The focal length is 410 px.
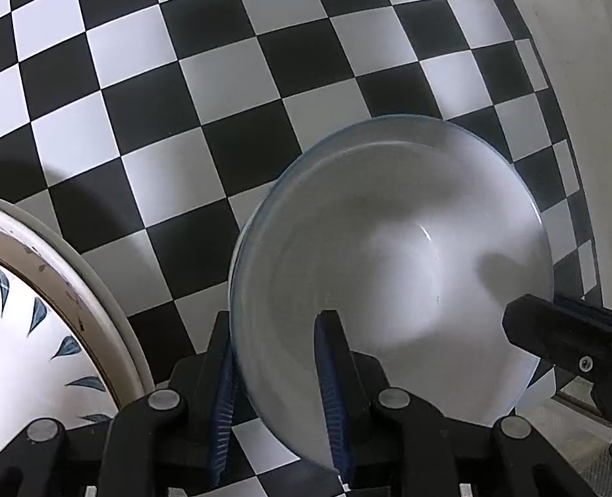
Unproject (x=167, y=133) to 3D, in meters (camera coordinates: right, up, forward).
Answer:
(-0.067, 0.055, 0.182)

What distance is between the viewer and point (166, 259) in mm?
187

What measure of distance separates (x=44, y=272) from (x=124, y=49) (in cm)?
11.9

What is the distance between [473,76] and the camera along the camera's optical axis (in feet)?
0.705

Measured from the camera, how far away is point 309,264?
5.75 inches

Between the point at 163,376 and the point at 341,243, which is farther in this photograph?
the point at 163,376

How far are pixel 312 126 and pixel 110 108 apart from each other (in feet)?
0.339

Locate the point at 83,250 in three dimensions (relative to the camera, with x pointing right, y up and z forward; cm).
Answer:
(-11.0, -0.3, 17.8)

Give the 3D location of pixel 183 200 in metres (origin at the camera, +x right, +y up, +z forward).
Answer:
(-0.059, 0.023, 0.186)

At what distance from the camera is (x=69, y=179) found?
0.173 metres

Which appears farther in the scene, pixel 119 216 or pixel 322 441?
pixel 119 216

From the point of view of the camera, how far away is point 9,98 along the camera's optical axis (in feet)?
0.526

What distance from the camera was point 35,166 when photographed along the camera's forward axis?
0.552 ft

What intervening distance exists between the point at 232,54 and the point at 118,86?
0.061 meters

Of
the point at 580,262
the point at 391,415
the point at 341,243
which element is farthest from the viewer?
the point at 580,262

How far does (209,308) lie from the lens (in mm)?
193

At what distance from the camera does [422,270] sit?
0.521 ft

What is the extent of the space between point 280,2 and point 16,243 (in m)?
0.180

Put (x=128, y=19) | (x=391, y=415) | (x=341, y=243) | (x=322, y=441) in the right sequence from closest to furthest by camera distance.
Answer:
1. (x=391, y=415)
2. (x=322, y=441)
3. (x=341, y=243)
4. (x=128, y=19)

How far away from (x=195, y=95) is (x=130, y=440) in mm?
165

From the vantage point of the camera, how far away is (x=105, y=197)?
17.8 centimetres

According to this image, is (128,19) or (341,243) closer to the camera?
(341,243)

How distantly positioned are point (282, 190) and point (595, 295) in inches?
10.93
